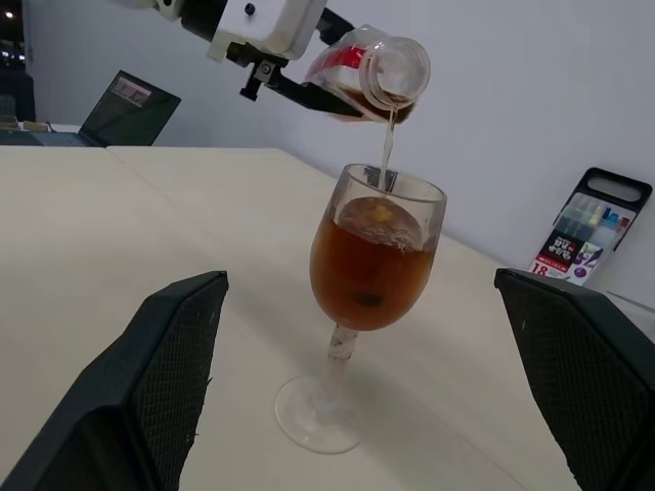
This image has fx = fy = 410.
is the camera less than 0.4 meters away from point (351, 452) yes
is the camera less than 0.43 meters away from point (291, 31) yes
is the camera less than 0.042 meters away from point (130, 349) no
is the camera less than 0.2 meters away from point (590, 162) no
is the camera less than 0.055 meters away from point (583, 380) no
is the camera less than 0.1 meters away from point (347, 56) no
